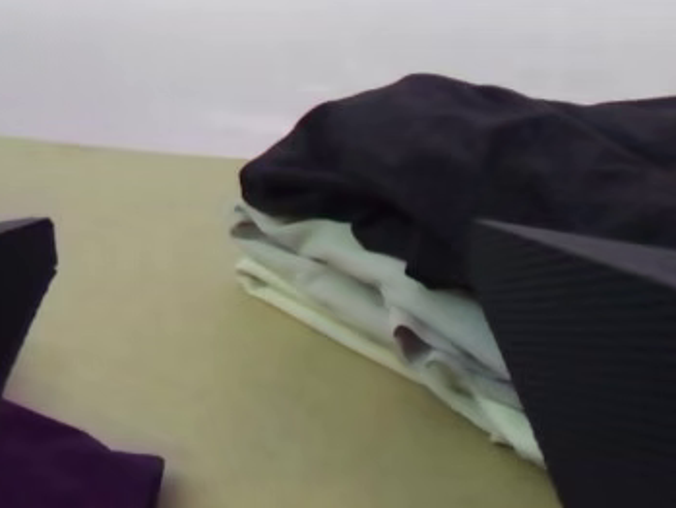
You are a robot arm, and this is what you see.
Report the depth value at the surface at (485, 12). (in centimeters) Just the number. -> 61.4
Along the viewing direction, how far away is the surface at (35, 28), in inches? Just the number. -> 27.4
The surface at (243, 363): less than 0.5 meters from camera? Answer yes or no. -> Yes
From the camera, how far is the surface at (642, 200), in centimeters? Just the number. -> 21.5
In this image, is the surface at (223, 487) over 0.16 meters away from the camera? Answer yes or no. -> Yes
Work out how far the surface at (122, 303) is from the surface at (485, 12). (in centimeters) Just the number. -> 44.9
